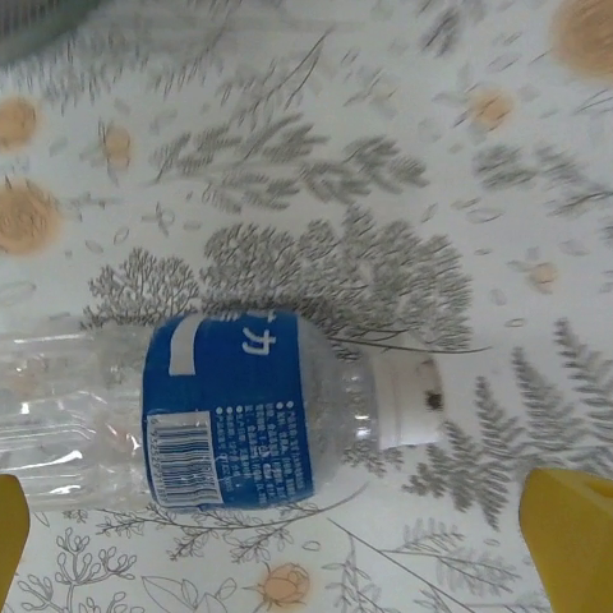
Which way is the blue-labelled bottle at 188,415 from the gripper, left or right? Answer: left
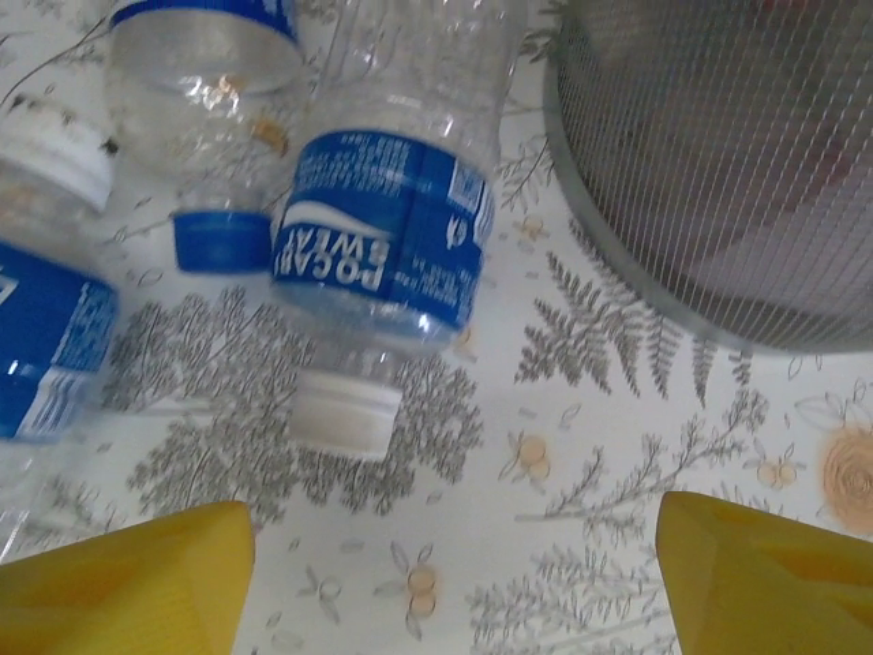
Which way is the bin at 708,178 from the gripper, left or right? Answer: right
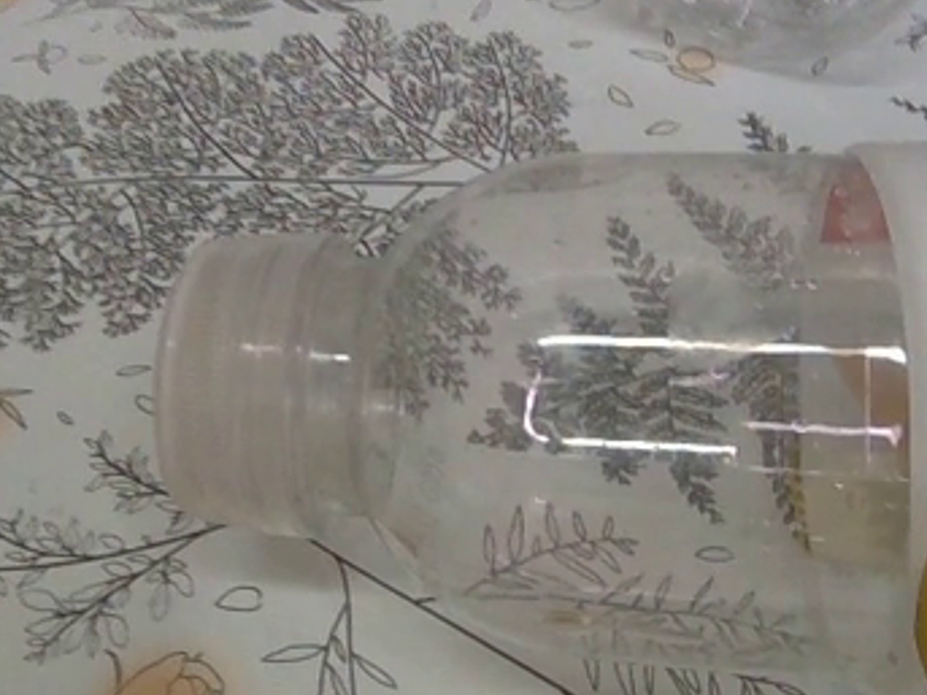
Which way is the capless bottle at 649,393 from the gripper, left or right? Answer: right
